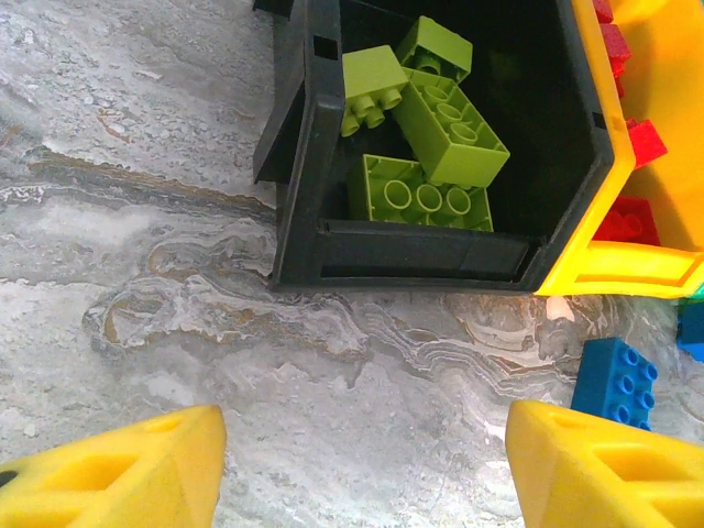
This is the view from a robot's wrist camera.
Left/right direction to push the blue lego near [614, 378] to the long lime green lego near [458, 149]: left.
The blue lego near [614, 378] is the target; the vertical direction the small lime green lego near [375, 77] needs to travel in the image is down.
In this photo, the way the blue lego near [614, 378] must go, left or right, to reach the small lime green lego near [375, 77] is left.
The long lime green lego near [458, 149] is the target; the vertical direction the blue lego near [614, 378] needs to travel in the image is up.
